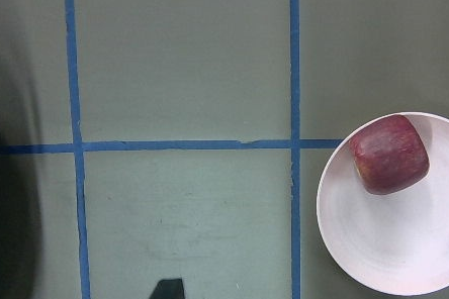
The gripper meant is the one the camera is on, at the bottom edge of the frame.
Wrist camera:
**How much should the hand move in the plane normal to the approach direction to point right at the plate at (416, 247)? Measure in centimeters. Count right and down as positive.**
[11.8, 11.8]

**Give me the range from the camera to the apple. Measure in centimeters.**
44.5

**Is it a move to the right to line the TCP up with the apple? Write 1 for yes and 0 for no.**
1

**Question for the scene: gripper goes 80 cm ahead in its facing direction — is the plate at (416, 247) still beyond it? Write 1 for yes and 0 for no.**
0

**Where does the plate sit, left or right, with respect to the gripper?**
right

